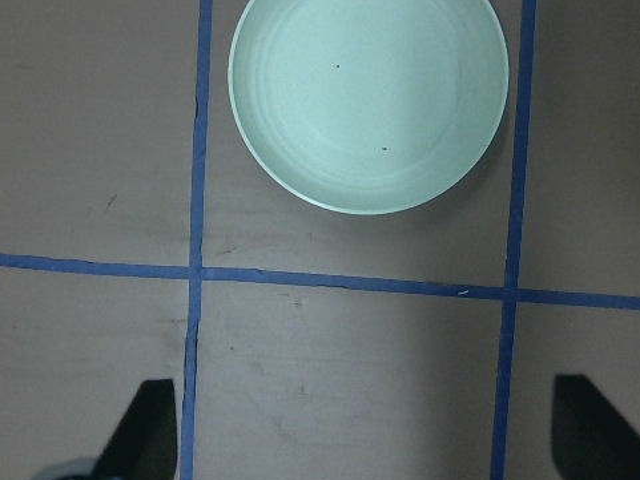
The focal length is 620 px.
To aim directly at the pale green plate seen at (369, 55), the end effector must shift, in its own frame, up.
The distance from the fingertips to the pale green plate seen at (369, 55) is 33.3 cm.
